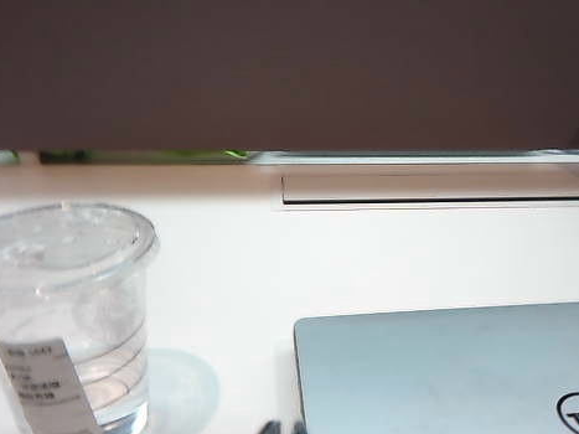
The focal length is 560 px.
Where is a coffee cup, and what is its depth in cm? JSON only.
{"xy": [51, 335], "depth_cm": 24.9}
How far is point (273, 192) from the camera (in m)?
0.653
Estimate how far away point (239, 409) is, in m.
0.339
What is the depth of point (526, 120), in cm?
74.7
